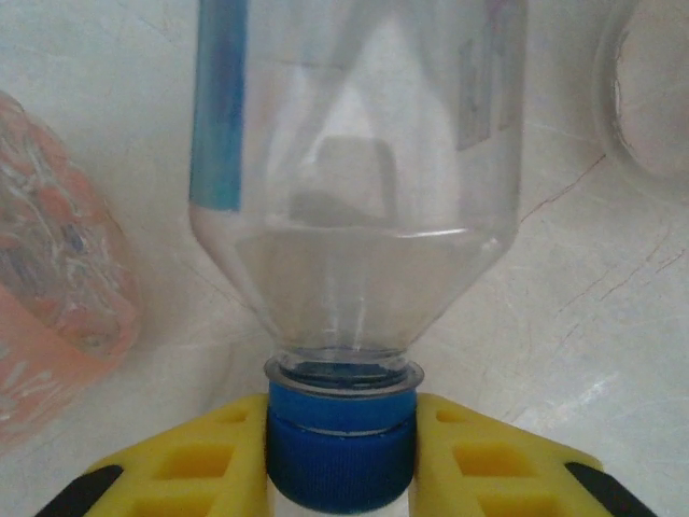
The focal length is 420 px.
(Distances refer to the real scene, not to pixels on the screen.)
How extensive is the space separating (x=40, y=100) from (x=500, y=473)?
0.129 metres

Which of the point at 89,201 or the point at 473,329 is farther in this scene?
the point at 473,329

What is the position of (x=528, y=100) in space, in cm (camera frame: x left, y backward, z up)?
(-5.2, -11.5, 4.4)

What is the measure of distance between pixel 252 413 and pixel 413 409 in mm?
31

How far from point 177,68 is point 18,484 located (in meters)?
0.110

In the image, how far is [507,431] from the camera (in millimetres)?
72

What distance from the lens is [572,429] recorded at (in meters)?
0.117

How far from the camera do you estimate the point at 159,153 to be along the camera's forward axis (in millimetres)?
106

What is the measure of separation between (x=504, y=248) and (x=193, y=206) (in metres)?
0.082

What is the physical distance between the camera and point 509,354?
0.378 feet

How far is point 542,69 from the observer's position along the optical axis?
0.115m

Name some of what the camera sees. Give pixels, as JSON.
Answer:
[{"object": "clear bottle", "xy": [355, 194]}]

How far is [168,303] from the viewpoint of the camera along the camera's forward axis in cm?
10.6

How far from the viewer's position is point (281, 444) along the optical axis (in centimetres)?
7.8

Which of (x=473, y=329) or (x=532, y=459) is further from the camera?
(x=473, y=329)

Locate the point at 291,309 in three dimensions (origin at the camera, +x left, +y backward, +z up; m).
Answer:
(0.010, -0.087, -0.010)

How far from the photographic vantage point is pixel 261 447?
0.225 ft

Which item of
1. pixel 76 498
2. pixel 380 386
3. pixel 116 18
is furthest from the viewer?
pixel 116 18
